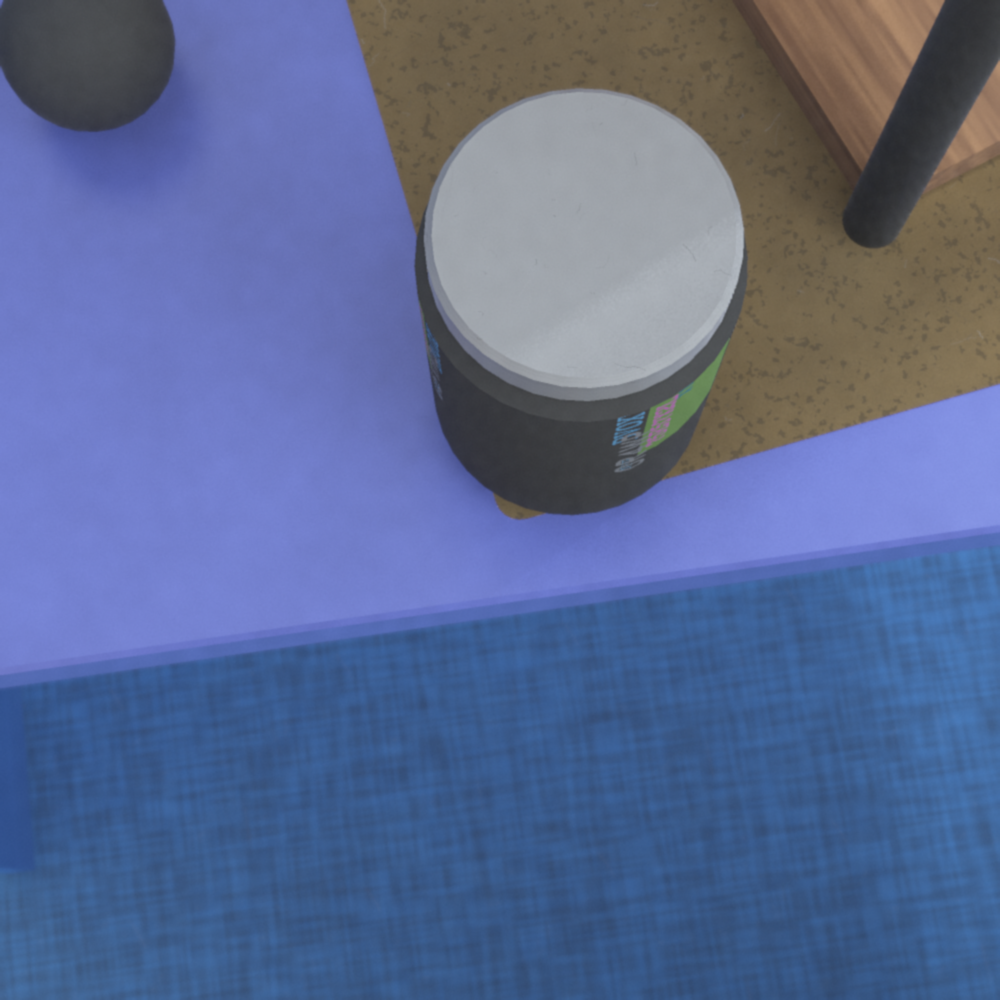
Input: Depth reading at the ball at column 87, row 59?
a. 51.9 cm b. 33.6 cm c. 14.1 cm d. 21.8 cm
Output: a.
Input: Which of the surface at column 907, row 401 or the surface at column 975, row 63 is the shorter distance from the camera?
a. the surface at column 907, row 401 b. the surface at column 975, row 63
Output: b.
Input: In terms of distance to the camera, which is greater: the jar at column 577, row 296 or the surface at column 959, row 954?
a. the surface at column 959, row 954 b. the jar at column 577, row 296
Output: a.
